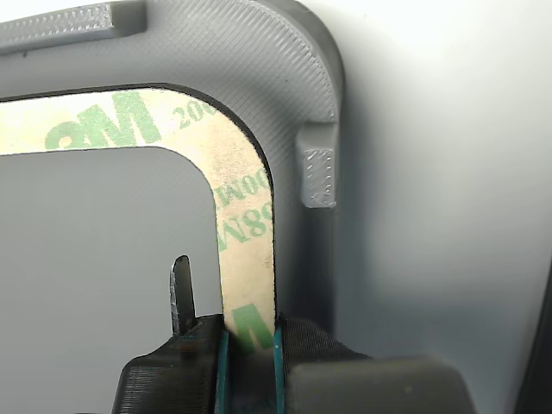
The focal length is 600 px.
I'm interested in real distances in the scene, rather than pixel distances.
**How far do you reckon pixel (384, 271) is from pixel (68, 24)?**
about 137 millimetres

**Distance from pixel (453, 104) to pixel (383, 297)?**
about 73 millimetres

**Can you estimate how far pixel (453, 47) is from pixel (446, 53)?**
about 3 millimetres

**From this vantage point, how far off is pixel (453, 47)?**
about 170 millimetres

